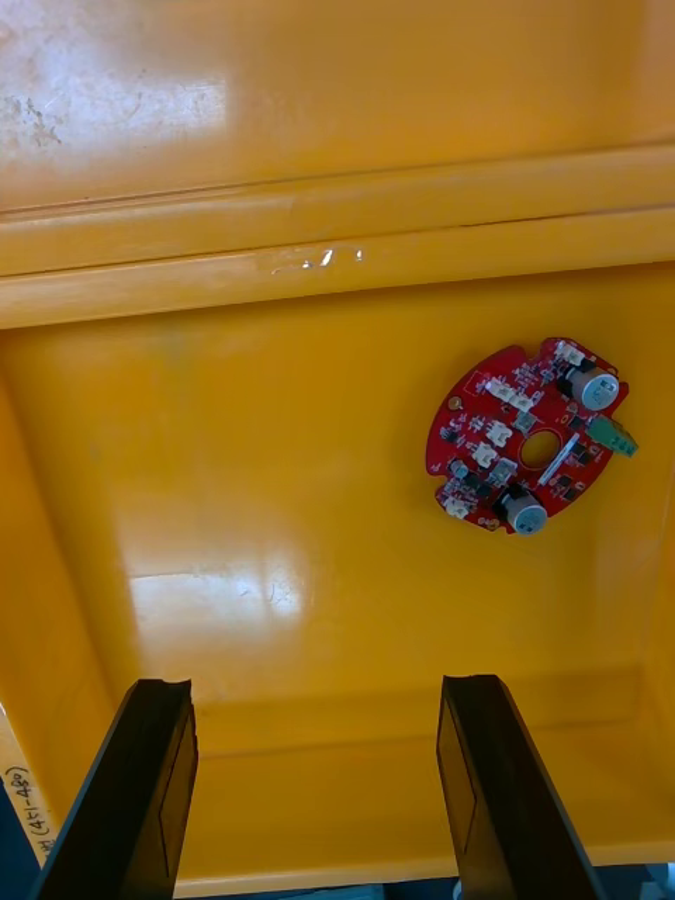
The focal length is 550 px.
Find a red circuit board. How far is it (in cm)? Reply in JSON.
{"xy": [470, 416], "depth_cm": 23.2}
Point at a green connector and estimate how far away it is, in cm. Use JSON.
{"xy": [601, 429], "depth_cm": 24.0}
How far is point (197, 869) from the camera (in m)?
0.277
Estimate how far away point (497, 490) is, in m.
0.250
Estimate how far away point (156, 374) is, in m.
0.240
